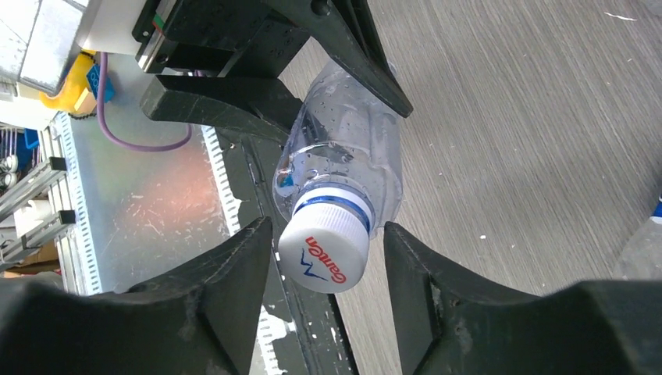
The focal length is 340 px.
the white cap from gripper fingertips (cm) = 3.8
